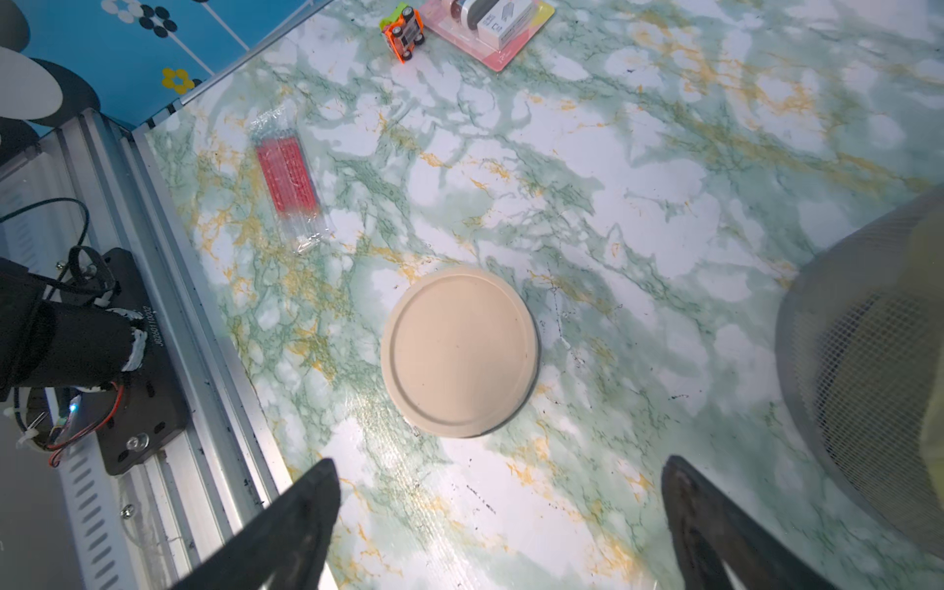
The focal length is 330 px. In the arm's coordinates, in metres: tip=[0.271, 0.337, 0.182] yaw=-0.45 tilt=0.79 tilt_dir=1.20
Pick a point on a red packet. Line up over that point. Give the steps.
Red packet: at (289, 179)
Where the gripper would land: (509, 434)
Offset right in the picture ≈ -0.225 m
Offset up in the picture ≈ 0.224 m
Picture right, in the arm's axes = (cos(yaw), sin(yaw)) = (cos(-0.45), sin(-0.45)) = (0.900, -0.435)
Picture up, in the arm's axes = (-sin(yaw), cos(yaw)) = (0.435, 0.900)
Move = offset right × picture right + offset up × picture up = -0.225 × (0.900, -0.435) + 0.224 × (0.435, 0.900) = (-0.105, 0.299) m
New position = tip + move = (0.271, 0.337) + (-0.105, 0.299) = (0.166, 0.636) m
Distance to move = √((-0.105)² + 0.299²) = 0.317 m
Lined up before the move (within 0.02 m)? 0.317 ≥ 0.02, so no
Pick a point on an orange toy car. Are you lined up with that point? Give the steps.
Orange toy car: at (403, 31)
Where the gripper would land: (509, 434)
Offset right in the picture ≈ -0.108 m
Offset up in the picture ≈ 0.373 m
Picture right, in the arm's axes = (cos(yaw), sin(yaw)) = (cos(-0.45), sin(-0.45)) = (0.900, -0.435)
Picture up, in the arm's axes = (-sin(yaw), cos(yaw)) = (0.435, 0.900)
Move = offset right × picture right + offset up × picture up = -0.108 × (0.900, -0.435) + 0.373 × (0.435, 0.900) = (0.065, 0.383) m
New position = tip + move = (0.271, 0.337) + (0.065, 0.383) = (0.336, 0.720) m
Distance to move = √(0.065² + 0.383²) = 0.388 m
Lined up (within 0.02 m)? 0.388 ≥ 0.02, so no
